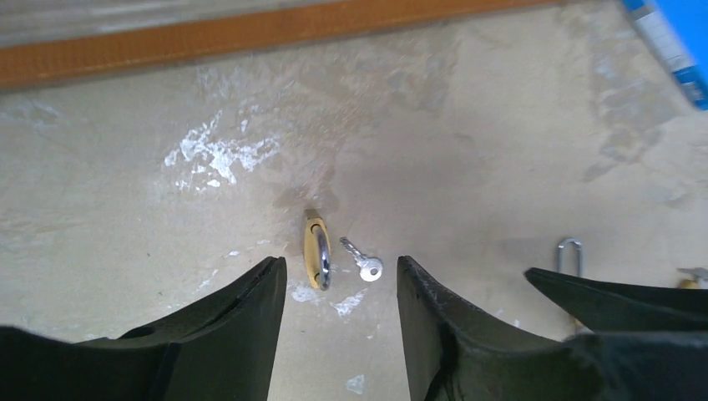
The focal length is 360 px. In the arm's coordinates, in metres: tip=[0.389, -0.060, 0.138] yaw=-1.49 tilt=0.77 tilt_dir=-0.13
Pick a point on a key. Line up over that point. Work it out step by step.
Key: pixel (370, 263)
Going straight down, the gripper lands at: (322, 234)
Offset right in the image ≈ 0.043 m
Offset up in the image ≈ -0.034 m
Image right, in the arm's axes = (cos(yaw), sin(yaw)) = (cos(-1.49), sin(-1.49)) = (0.081, -0.997)
Image up, in the arm's axes = (-sin(yaw), cos(yaw)) = (0.997, 0.081)
Move = offset right × image right + offset up × image up = 0.043 × (0.081, -0.997) + (-0.034) × (0.997, 0.081) = (-0.030, -0.046) m
Goal = tip + move = (0.389, -0.060) + (-0.030, -0.046) = (0.359, -0.106) m
Length of the move = √((-0.030)² + (-0.046)²) = 0.055 m
Already lined up (within 0.02 m)? 0.055 ≥ 0.02, so no
